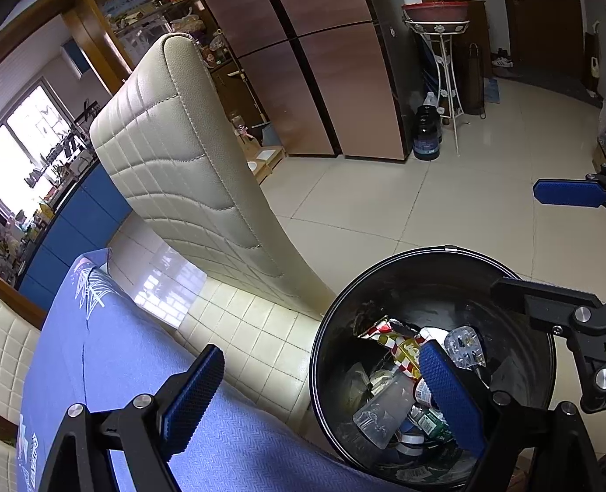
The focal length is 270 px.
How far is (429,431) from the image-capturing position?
270 millimetres

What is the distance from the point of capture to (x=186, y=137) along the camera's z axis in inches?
8.50

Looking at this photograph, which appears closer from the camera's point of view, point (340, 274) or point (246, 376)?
point (246, 376)

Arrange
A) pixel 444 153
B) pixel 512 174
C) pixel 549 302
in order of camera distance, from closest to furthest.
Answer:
pixel 549 302
pixel 512 174
pixel 444 153

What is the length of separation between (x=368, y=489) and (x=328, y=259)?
1.07m

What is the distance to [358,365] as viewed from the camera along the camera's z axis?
0.29 meters

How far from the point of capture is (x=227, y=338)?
1.874 ft

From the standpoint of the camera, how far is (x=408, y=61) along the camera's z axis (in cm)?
113.1

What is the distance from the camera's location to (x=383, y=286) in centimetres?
26.7

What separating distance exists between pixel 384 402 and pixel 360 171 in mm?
1354

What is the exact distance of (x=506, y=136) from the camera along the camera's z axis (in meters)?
1.24

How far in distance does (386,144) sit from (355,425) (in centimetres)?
138.2

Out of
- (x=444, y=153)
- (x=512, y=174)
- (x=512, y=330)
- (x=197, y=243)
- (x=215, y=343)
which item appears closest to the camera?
(x=512, y=330)

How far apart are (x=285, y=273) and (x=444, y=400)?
296 mm

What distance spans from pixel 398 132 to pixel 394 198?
354mm

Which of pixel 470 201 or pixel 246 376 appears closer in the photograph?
pixel 246 376

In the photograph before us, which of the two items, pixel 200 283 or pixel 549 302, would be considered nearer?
pixel 549 302

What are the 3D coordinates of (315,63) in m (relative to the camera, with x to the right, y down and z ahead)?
(0.044, -0.902, 1.098)

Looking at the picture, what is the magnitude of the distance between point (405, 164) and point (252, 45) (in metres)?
1.08

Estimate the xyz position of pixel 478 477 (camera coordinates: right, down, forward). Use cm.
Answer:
(3.9, 5.1, 3.3)

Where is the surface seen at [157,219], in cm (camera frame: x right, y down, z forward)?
(-29.0, -5.8, 48.0)

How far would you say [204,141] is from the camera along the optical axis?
22.1 centimetres

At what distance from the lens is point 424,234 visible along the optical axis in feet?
3.47
